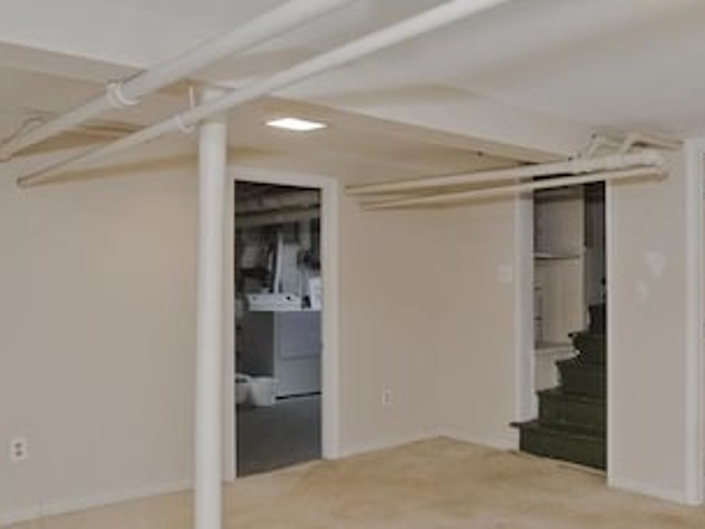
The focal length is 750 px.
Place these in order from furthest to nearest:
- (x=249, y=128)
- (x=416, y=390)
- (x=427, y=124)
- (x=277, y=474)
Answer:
(x=416, y=390) → (x=277, y=474) → (x=249, y=128) → (x=427, y=124)

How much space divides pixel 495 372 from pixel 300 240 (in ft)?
15.2

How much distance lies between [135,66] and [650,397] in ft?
10.8

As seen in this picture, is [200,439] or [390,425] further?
[390,425]

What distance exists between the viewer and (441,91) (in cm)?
323

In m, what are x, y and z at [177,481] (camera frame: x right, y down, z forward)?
(-1.05, 1.34, 4.76)

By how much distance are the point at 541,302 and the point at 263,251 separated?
178 inches

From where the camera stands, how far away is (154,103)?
3448mm

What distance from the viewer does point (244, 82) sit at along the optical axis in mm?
2758

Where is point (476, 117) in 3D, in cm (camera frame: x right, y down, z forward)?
(57, -67, 338)

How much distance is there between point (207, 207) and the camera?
9.01 ft

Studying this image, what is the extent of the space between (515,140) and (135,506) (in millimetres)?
2925

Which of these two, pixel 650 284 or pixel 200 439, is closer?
pixel 200 439

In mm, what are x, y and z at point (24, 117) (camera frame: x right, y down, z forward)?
(-1674, -759, 4204)

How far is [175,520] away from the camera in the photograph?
4111 millimetres

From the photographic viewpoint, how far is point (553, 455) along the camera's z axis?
5.08 m

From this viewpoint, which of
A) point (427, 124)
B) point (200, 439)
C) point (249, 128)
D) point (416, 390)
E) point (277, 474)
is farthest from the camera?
point (416, 390)

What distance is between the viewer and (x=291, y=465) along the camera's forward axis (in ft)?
17.3

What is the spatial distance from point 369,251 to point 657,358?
2.31 metres

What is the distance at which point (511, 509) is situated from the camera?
404 cm

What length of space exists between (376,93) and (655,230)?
2097 millimetres

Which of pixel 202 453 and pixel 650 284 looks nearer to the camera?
pixel 202 453

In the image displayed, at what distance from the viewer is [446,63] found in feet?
9.42
